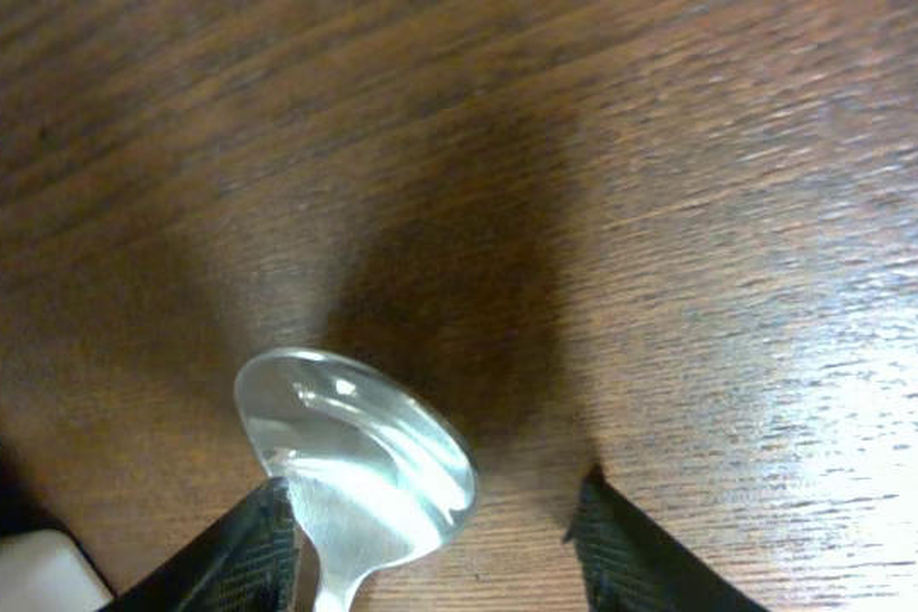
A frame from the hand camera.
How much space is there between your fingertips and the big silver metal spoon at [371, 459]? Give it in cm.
1.3 cm

